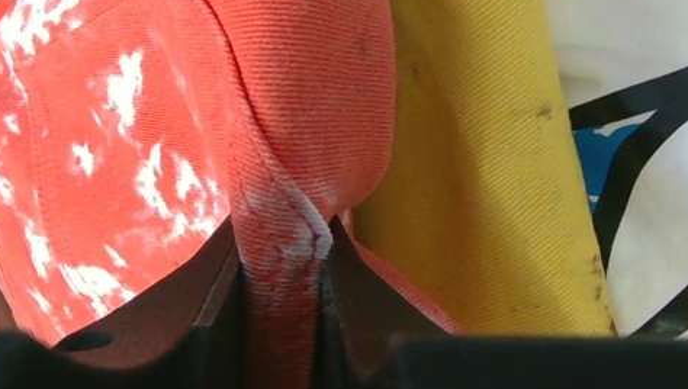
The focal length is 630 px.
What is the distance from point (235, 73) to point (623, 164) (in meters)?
0.123

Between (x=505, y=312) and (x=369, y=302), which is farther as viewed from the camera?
(x=505, y=312)

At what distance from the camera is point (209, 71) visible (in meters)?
0.110

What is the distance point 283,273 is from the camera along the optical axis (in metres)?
0.110

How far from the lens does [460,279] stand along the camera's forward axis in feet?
0.613

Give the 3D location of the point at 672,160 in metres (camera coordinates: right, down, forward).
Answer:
(0.088, -0.010, 0.172)

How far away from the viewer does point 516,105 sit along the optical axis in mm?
168

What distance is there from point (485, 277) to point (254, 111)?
0.103 m

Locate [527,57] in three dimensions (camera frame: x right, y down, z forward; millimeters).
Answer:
(48, -36, 164)

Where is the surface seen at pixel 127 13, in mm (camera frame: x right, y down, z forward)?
(-64, -53, 177)

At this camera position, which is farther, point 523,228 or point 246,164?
point 523,228

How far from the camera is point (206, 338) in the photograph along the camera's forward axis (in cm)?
7.4

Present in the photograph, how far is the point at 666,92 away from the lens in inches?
6.66

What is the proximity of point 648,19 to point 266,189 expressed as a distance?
4.74 inches

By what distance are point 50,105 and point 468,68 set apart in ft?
0.451

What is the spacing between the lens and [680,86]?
167mm

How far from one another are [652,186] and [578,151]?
0.84 inches

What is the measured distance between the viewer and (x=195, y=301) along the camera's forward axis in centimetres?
8.8

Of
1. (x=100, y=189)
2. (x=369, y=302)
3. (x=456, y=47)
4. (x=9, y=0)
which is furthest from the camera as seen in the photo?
(x=9, y=0)

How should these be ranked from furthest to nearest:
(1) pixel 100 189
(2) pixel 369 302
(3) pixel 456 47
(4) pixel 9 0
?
(4) pixel 9 0, (1) pixel 100 189, (3) pixel 456 47, (2) pixel 369 302

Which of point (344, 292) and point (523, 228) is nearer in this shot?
point (344, 292)

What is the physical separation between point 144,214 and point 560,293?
12.2cm

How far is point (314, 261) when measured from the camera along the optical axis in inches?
4.21
